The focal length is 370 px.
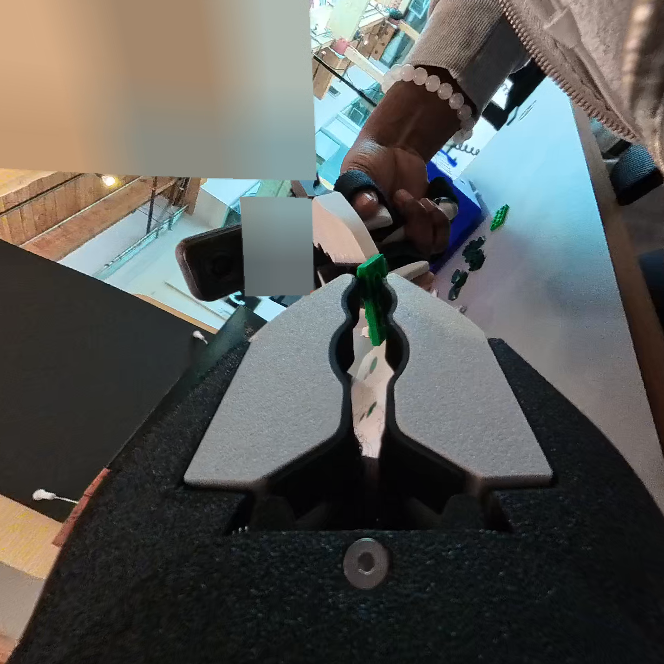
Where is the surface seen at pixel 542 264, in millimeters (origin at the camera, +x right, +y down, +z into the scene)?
(157, -51, 260)

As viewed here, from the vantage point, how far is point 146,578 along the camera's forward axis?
0.054 m

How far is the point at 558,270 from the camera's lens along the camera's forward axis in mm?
237

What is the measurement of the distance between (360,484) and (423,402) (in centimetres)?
14.9

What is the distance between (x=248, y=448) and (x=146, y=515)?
0.70 inches

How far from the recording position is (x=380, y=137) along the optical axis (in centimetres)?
26.5

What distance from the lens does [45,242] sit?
440.6 cm

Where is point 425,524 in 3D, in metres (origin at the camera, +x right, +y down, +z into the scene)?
(0.048, 0.094, 0.190)

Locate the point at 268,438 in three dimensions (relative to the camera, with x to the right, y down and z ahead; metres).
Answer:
(-0.011, 0.020, 0.074)

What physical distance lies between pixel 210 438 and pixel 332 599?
0.122ft

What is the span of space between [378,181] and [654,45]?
0.625ft

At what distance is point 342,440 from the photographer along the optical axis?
7.3cm

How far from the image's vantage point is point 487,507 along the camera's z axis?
0.201 ft

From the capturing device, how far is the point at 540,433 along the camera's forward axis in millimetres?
69

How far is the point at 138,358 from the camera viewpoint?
57.7 centimetres

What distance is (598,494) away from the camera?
0.194 ft

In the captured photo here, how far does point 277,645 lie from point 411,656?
0.050 feet

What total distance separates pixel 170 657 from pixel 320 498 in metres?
0.035
